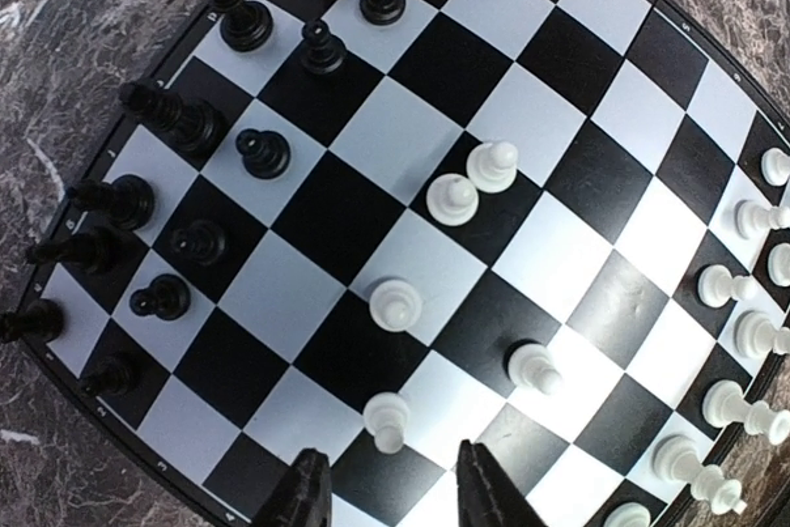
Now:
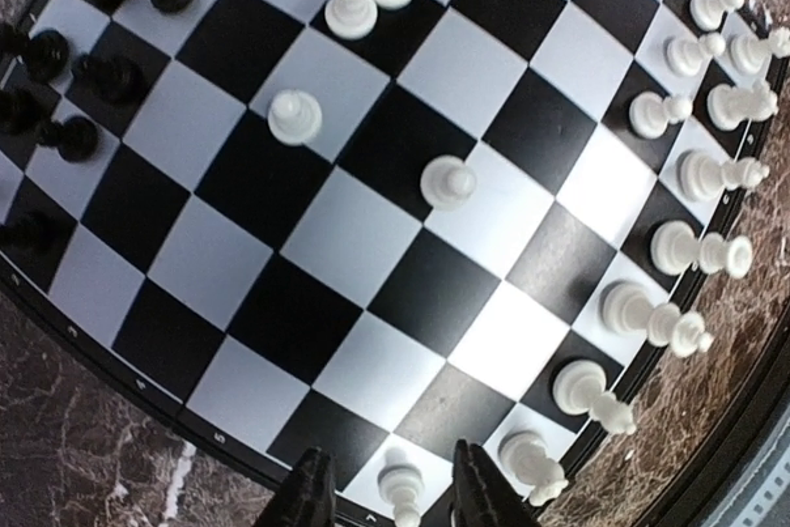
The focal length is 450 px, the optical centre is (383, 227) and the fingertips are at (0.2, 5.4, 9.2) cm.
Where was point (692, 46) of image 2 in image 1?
[761, 213]
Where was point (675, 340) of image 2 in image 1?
[715, 502]
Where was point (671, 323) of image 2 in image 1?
[714, 487]
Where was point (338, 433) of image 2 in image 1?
out of view
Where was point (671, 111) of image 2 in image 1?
[736, 290]
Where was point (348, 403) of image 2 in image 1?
out of view
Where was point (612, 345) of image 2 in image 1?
[659, 489]
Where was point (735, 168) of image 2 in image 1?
[788, 338]
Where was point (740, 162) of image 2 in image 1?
out of view
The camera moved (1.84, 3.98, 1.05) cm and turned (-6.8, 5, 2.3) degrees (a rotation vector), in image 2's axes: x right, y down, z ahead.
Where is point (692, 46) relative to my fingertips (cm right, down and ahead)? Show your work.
Same point in image 1: (761, 213)
Lens distortion: too large to triangulate
Depth by eye ≈ 12.9 cm
Right of the camera ≈ 11.4 cm
Down from the camera ≈ -6.7 cm
Offset = (right, down, depth) − fingertips = (11.4, -6.7, 12.9) − (0.2, 5.4, 9.2) = (11.2, -12.1, 3.7) cm
Would closing now pinch that exact spot? no
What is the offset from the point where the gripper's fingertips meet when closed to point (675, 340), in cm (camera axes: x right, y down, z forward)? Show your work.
Same point in image 1: (715, 502)
Lens distortion: too large to triangulate
Depth by eye ≈ 10.6 cm
Right of the camera ≈ 8.3 cm
Down from the camera ≈ 3.2 cm
Offset = (right, down, depth) − fingertips = (8.3, 3.2, 10.6) − (0.2, 5.4, 9.2) = (8.1, -2.2, 1.4) cm
Would closing now pinch that exact spot? no
